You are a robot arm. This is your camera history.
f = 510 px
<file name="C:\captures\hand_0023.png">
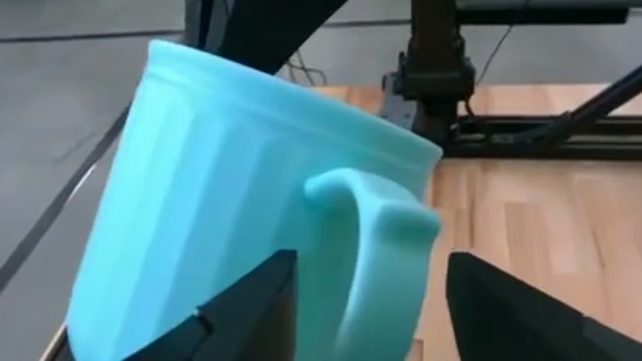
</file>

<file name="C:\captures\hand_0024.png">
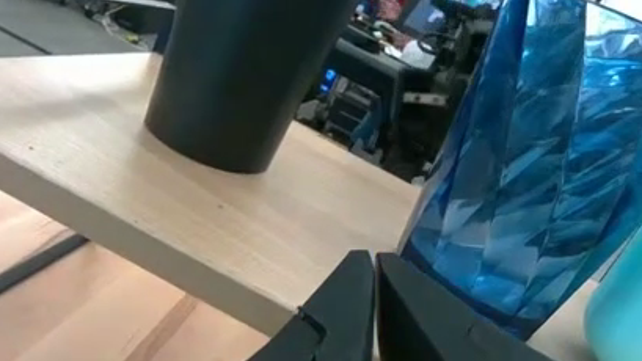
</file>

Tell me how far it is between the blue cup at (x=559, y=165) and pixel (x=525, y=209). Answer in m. 0.019 m
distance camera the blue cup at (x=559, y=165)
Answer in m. 0.167 m
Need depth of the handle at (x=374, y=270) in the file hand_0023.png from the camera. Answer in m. 0.090 m
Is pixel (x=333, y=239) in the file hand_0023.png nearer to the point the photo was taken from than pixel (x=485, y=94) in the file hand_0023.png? yes
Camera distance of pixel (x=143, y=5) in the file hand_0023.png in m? 3.512 m
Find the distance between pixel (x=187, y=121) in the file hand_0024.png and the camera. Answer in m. 0.217 m
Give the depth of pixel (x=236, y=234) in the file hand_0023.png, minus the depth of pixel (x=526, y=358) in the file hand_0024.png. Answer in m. 0.044 m
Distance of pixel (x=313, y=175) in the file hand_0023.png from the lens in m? 0.105 m
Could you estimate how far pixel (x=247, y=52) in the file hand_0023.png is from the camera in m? 0.162 m
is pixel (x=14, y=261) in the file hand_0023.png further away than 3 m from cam no
